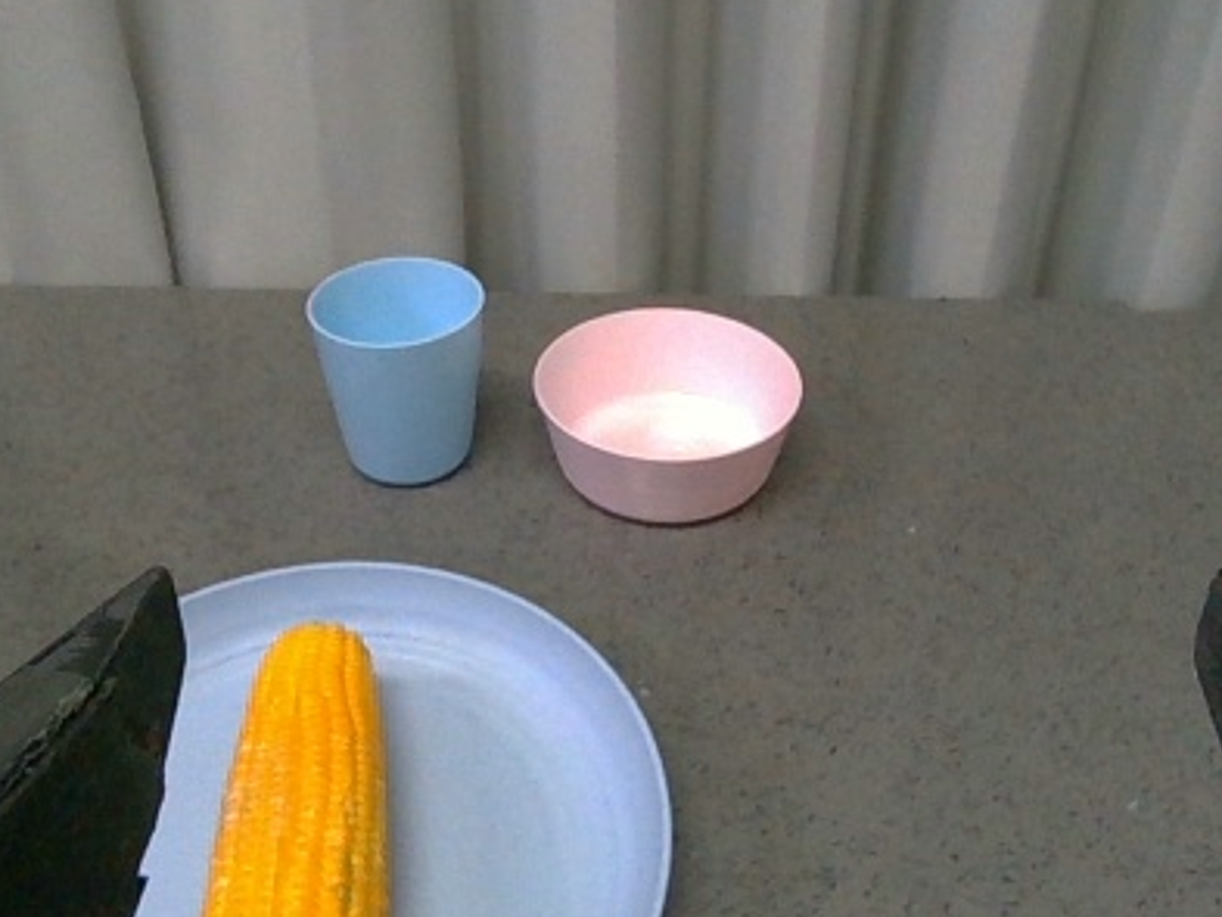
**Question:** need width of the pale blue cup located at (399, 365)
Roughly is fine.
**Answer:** 7 centimeters

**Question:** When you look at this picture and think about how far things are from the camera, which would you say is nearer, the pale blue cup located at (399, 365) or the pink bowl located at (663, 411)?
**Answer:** the pale blue cup

